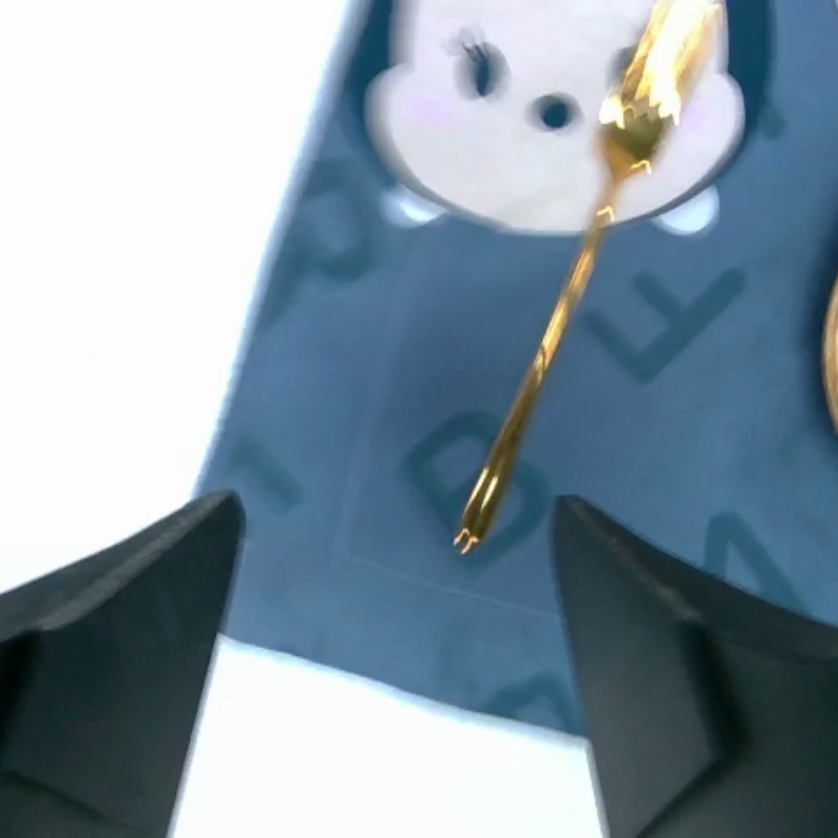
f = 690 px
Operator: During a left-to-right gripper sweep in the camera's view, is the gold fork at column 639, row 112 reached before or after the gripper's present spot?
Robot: after
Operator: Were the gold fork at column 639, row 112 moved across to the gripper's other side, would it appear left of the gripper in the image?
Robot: yes
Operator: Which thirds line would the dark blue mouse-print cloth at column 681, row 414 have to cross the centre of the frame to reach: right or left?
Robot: left
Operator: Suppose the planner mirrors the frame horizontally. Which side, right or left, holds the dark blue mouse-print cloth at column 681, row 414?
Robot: left
